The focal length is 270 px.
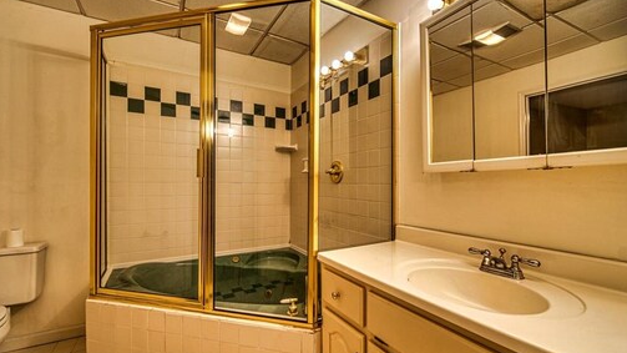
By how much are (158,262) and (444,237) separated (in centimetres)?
198

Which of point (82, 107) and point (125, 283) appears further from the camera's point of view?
point (82, 107)

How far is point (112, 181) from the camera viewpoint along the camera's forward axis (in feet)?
6.30

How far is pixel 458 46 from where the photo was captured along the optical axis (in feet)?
3.86

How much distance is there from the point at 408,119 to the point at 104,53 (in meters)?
1.86

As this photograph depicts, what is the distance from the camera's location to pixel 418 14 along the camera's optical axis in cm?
142

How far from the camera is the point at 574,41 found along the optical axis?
816mm

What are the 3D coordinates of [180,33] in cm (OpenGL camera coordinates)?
(-81, 88, -176)

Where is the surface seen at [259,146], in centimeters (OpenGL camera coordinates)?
(-45, 26, -241)

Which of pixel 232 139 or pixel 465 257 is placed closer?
pixel 465 257

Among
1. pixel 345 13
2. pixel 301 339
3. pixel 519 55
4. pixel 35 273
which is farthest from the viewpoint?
pixel 35 273

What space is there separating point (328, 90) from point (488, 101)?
790mm

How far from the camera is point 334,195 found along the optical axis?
1.53 meters

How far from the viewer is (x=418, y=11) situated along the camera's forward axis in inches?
56.0

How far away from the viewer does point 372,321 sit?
90 centimetres

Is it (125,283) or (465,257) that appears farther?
(125,283)

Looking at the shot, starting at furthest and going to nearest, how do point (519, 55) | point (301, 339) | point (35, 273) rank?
point (35, 273) > point (301, 339) > point (519, 55)

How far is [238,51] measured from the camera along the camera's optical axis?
221 cm

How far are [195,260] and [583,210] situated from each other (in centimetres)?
187

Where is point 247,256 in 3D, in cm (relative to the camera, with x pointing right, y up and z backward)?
(-51, -63, -216)

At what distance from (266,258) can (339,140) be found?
1.14 m

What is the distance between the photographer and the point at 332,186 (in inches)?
60.0

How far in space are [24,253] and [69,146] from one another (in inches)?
28.6
